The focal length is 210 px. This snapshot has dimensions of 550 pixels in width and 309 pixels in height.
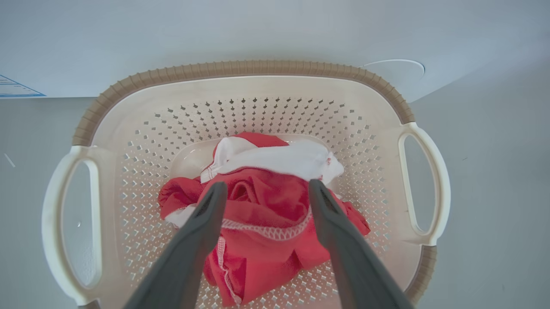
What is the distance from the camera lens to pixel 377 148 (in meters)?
0.199

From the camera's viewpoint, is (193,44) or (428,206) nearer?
(193,44)

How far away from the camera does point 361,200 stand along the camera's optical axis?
225mm

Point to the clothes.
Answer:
(266, 231)

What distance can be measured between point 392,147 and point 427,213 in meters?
0.243

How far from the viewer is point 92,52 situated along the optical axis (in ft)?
0.559

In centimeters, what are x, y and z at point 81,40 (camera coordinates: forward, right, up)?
(15.5, -15.1, 8.5)

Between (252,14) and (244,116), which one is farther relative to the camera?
(244,116)

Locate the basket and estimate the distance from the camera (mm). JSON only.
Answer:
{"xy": [241, 68], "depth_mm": 180}

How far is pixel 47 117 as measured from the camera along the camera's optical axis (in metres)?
0.279

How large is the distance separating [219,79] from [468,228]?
470 mm

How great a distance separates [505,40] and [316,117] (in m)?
0.180

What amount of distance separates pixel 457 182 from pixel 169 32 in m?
0.483

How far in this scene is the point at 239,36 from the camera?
161 millimetres

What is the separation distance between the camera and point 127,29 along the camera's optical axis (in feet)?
0.481

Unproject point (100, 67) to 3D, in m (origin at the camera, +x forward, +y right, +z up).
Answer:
(0.193, -0.167, 0.079)

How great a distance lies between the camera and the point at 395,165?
0.608ft

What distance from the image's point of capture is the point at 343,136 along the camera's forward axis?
0.769 ft
